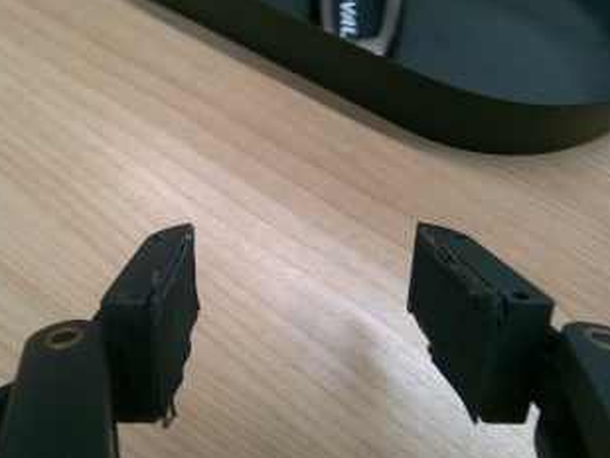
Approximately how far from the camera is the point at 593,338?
6.9 centimetres

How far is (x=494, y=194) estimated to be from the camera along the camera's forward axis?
16.8 cm

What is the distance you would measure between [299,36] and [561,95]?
4.37 inches

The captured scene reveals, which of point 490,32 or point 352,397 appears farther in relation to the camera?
point 490,32

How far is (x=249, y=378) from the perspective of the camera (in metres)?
0.14

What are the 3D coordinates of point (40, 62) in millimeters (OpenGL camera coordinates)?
(-124, 78, -190)

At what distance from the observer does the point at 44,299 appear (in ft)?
0.48

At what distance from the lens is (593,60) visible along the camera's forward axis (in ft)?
0.64

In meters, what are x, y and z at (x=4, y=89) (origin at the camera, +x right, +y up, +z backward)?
(-0.137, 0.064, -0.183)

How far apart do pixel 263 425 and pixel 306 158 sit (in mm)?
99

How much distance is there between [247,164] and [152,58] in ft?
0.24

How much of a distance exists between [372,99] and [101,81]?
0.393 feet

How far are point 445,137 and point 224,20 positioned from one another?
0.357 ft

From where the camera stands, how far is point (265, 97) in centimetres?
18.4

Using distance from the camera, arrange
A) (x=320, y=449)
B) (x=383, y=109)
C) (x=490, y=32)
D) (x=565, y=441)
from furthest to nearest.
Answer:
(x=490, y=32) → (x=383, y=109) → (x=320, y=449) → (x=565, y=441)

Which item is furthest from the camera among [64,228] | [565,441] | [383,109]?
[383,109]

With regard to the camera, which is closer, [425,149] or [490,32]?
[425,149]

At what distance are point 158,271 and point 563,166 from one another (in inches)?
6.41

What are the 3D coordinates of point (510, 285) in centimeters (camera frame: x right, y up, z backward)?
(3.4, -0.9, -7.5)

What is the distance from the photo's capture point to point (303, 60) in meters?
0.18

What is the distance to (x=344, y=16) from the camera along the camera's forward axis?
0.638 ft

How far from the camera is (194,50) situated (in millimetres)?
195

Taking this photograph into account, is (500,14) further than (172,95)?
Yes
